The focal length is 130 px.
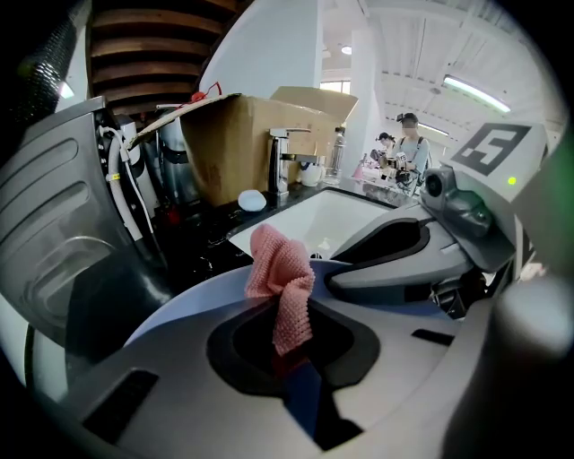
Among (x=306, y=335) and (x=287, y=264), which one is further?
(x=287, y=264)

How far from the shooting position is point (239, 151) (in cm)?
30.9

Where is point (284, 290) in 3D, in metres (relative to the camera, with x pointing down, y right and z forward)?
(0.043, -0.003, 0.090)

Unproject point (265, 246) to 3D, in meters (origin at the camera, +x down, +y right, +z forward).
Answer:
(0.015, -0.020, 0.111)

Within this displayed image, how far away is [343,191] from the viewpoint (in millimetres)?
482

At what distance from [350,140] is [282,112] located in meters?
1.440

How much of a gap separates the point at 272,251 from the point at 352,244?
2.94 inches

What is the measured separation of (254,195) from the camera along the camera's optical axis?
289 millimetres

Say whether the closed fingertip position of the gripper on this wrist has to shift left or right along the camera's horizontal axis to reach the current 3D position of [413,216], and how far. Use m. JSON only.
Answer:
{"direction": "right", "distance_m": 0.100}

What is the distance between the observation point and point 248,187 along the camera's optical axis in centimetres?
37.4

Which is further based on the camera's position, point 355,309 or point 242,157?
point 242,157

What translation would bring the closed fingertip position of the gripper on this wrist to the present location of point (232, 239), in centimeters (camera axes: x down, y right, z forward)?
(-3.6, -10.2, 10.4)

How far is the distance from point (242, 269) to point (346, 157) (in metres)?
1.748

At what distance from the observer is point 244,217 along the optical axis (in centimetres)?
25.4

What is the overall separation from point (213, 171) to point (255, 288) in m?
0.450

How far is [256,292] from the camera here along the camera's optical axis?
99mm

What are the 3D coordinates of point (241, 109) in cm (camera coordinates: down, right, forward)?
(-27.4, -11.0, 24.1)

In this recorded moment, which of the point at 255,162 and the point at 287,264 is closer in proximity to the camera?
the point at 287,264

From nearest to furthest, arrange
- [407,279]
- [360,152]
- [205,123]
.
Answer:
[407,279], [205,123], [360,152]

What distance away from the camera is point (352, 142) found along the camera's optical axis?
1313 mm

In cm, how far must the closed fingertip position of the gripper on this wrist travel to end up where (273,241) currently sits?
4.8

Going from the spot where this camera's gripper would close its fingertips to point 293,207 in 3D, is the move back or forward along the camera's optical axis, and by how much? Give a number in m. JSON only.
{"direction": "forward", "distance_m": 0.242}

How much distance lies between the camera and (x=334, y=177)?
21.71 inches

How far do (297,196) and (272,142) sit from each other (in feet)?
0.526

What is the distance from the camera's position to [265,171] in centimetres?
36.5

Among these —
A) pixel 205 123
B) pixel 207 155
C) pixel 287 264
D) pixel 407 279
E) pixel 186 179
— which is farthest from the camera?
pixel 186 179

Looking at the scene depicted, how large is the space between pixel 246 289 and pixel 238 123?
1.164 feet
